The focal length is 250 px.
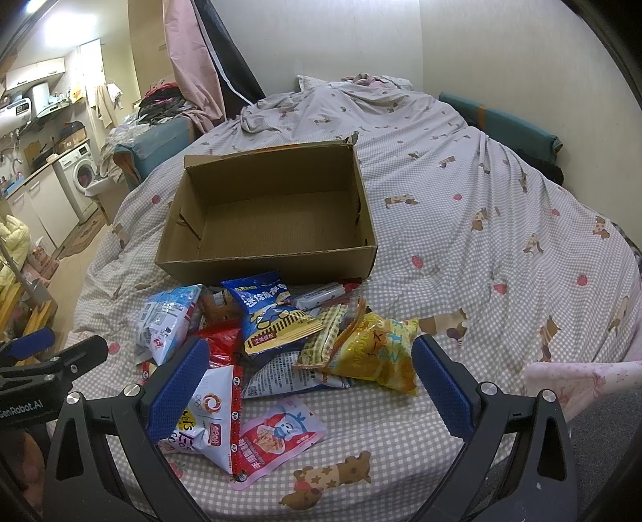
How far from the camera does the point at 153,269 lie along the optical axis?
38.6 cm

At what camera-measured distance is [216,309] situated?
11.00 inches

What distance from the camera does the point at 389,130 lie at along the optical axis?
0.86m

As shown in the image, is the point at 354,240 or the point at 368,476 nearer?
the point at 368,476

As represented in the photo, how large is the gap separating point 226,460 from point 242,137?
3.614 ft

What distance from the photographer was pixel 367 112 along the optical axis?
108.6 centimetres

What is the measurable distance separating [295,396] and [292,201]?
12.41 inches

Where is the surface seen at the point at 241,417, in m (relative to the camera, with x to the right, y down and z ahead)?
(-0.070, 0.150, 0.209)

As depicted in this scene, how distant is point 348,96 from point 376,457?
56.52 inches

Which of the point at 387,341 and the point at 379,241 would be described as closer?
the point at 387,341

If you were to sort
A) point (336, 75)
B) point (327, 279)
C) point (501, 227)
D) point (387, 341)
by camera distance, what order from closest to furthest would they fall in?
point (387, 341) → point (327, 279) → point (501, 227) → point (336, 75)

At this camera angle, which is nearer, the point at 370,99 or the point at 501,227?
the point at 501,227

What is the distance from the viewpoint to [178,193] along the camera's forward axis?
33.2 cm

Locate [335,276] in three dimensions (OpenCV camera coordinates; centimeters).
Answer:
(3.1, 1.1, 31.6)

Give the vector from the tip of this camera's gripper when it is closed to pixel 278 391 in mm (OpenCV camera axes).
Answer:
(-33, 83, 89)

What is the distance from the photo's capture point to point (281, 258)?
26.9cm

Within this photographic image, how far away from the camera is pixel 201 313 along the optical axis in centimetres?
27.3

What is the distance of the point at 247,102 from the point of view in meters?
1.14

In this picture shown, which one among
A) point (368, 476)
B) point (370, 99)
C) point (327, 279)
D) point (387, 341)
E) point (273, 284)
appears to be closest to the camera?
point (368, 476)

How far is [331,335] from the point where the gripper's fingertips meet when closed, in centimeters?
10.4

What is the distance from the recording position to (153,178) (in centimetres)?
52.8

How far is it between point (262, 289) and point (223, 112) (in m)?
1.20

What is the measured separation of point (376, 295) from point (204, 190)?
33.8 cm

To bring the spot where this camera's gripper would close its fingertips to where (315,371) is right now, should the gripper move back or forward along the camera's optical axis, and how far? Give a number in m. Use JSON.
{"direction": "forward", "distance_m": 0.095}

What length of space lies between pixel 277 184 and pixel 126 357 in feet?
1.20

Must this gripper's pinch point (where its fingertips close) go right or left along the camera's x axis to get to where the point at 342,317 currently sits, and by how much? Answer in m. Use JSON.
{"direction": "right", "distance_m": 0.031}

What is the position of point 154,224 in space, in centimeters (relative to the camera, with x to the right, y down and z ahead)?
(-36.0, -10.0, 48.2)
